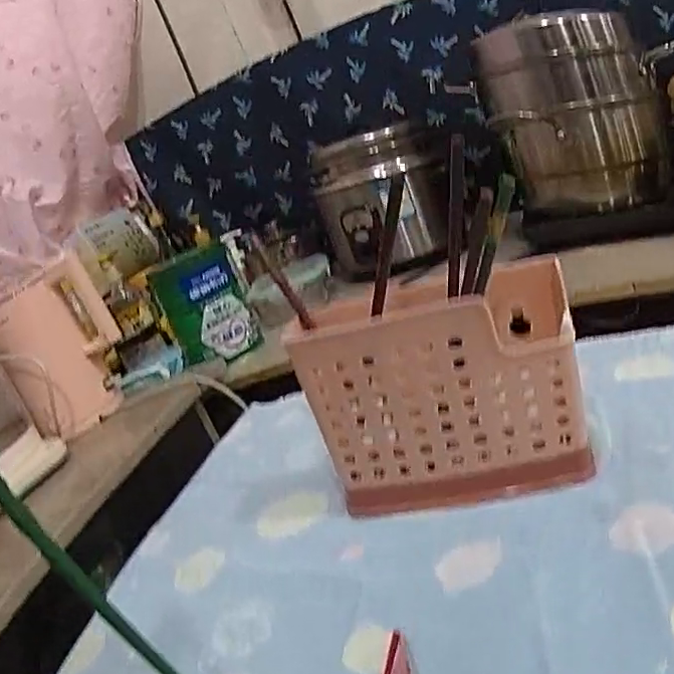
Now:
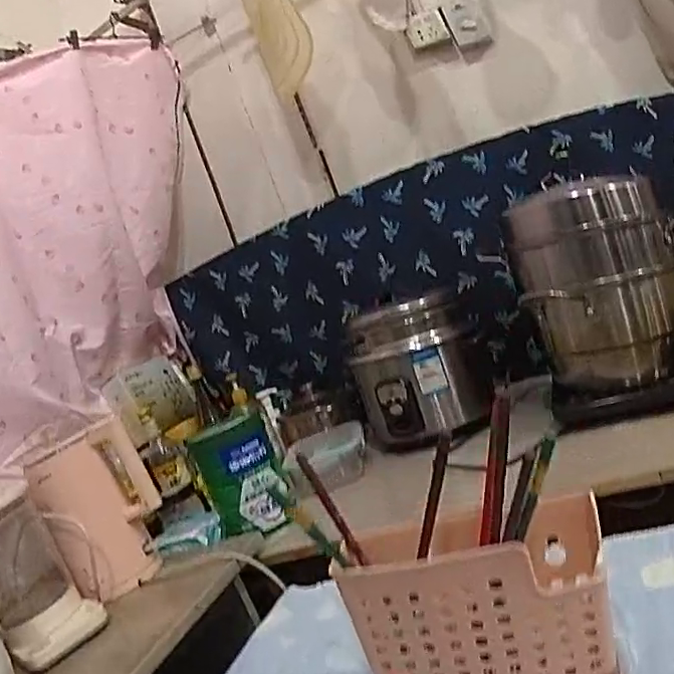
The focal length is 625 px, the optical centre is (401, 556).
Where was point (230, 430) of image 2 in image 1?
[190, 259]
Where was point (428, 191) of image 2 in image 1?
[395, 31]
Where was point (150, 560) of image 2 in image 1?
[111, 396]
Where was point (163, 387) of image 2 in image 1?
[124, 236]
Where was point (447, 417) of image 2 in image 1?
[414, 242]
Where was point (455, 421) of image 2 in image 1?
[422, 247]
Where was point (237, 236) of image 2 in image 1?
[198, 86]
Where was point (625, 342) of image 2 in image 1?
[597, 165]
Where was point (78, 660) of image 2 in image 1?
[37, 496]
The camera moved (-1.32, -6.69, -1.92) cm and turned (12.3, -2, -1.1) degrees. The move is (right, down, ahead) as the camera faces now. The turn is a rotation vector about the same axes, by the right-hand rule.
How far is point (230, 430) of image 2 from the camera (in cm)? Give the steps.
Same point in image 1: (190, 259)
Lens distortion: too large to triangulate
Depth ≈ 88.2 cm
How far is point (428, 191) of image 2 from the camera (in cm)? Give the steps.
Same point in image 1: (395, 31)
Lens distortion: too large to triangulate
Depth ≈ 110.5 cm
